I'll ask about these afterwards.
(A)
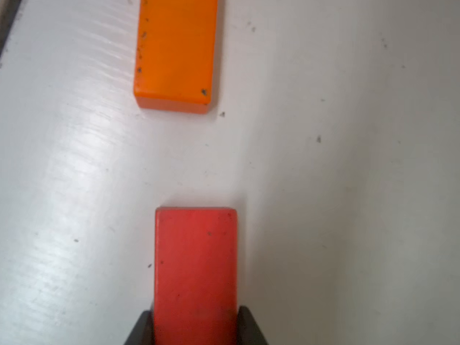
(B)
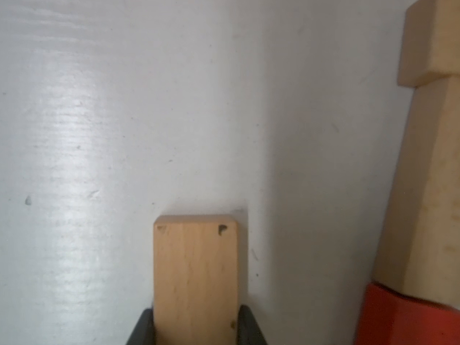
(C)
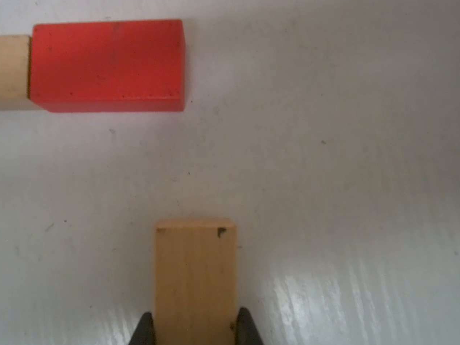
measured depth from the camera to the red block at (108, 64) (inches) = 4
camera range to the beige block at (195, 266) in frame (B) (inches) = 3
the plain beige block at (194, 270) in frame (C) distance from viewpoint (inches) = 3
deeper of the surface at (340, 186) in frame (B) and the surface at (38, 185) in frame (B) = surface at (340, 186) in frame (B)
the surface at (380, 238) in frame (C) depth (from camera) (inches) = 4
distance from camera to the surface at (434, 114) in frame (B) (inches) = 4
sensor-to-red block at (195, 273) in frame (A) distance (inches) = 3
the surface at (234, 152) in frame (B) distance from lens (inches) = 4
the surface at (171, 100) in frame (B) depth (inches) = 4
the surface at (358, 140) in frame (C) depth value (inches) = 4
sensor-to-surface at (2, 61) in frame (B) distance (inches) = 3
